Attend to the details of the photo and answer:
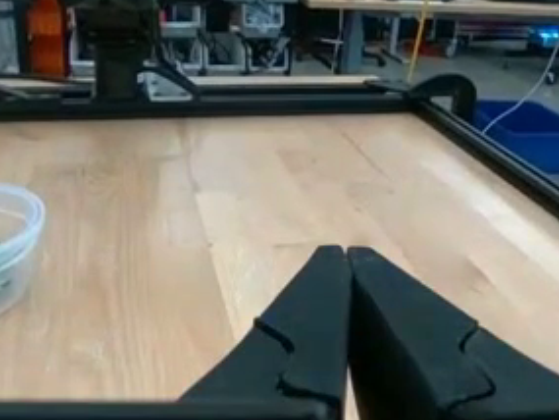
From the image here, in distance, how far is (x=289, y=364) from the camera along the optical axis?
2.63 inches

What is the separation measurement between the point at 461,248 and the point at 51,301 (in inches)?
11.66

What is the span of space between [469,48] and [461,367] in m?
5.30

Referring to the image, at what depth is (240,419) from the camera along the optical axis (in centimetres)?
3.6

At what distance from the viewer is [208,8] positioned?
2.27 m

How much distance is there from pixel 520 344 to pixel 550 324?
0.03 m

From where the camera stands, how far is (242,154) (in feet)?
2.11

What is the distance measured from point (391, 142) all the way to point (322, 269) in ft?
2.03

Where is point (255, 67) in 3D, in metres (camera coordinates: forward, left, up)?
(2.372, 0.089, 0.538)

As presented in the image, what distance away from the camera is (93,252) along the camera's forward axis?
453 millimetres

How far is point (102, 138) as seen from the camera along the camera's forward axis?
661 millimetres

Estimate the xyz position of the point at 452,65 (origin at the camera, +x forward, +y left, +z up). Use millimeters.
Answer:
(4426, -1219, 1020)

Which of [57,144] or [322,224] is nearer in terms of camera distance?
[322,224]

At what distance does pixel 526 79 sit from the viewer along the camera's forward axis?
4.13 m

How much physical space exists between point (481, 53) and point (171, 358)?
16.116ft

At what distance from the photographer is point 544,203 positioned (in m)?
0.56

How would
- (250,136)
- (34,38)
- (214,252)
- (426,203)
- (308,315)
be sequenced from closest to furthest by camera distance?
1. (308,315)
2. (214,252)
3. (426,203)
4. (250,136)
5. (34,38)

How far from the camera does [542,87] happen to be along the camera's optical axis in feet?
12.39

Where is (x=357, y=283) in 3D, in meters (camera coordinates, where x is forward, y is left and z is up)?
(0.091, -0.011, -0.010)

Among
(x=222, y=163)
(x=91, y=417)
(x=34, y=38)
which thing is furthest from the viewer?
(x=34, y=38)

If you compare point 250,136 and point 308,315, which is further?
point 250,136

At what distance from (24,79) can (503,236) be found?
0.65 metres

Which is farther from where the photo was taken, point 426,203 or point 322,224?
point 426,203
